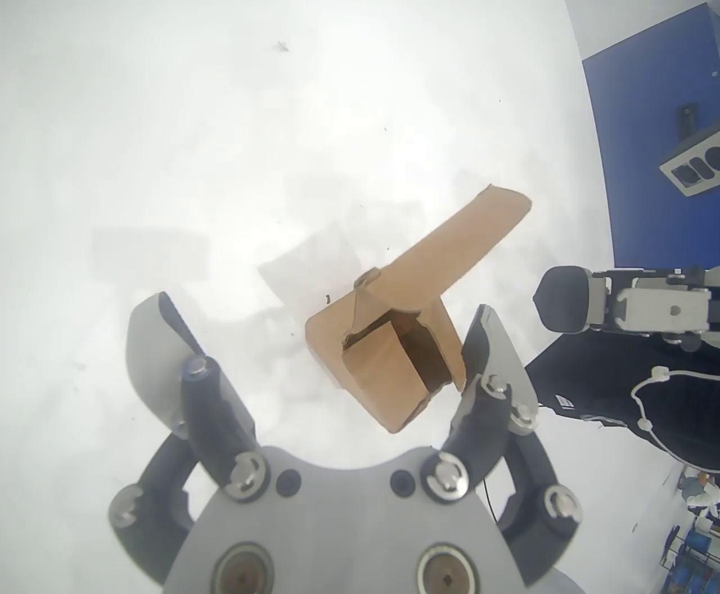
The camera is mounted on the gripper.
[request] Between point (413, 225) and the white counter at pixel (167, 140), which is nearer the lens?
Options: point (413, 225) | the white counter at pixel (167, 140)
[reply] the white counter at pixel (167, 140)
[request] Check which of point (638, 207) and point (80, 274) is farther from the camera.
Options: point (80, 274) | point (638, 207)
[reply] point (638, 207)
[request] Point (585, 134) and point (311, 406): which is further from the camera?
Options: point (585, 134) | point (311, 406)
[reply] point (585, 134)
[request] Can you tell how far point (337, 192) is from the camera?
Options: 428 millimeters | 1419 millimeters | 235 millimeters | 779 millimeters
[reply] 235 millimeters
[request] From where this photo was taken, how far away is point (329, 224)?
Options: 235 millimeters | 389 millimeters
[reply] 235 millimeters
